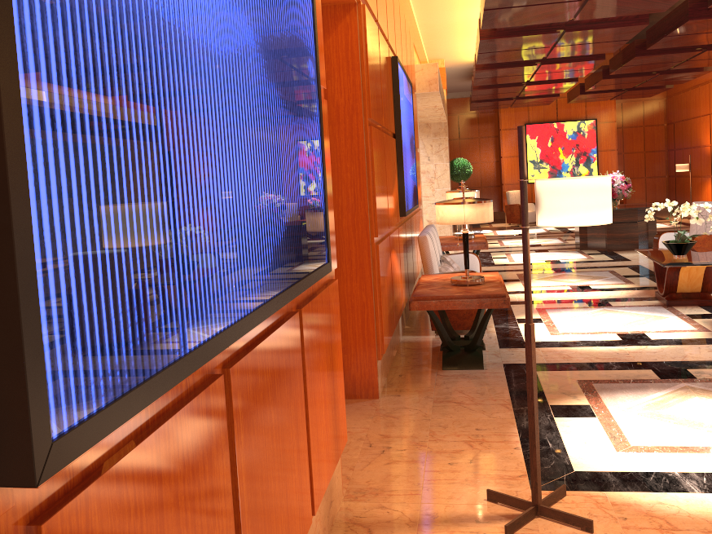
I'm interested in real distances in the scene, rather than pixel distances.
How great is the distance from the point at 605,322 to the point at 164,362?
635 centimetres

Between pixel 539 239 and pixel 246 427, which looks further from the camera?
pixel 539 239

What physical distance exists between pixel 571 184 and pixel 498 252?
36.0 feet

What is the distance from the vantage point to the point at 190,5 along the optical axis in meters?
1.42

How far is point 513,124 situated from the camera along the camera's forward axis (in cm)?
2101

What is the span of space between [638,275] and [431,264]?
167 inches

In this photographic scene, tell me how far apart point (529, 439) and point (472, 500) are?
44 cm

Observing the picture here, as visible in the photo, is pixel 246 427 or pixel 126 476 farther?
pixel 246 427

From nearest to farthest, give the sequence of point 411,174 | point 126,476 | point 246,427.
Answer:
1. point 126,476
2. point 246,427
3. point 411,174

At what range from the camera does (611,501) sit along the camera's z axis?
3.27 m

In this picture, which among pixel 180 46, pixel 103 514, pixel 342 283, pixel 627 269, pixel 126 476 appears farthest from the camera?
pixel 627 269

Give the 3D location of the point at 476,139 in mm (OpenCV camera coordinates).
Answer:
(3889, -4146, 23349)

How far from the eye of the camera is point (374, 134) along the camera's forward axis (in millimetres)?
4912

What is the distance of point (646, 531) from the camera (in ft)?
9.83

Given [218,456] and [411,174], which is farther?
[411,174]

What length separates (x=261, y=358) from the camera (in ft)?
6.60

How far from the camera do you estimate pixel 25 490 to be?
0.97m

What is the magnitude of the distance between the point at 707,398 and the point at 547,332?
7.03 ft

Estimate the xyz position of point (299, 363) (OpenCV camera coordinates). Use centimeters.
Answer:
(-19, 33, 247)

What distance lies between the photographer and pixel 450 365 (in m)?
5.59

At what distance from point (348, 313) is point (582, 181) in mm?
2349

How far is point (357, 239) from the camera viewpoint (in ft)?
15.8

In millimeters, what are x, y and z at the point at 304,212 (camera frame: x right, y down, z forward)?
(-172, -182, 2391)
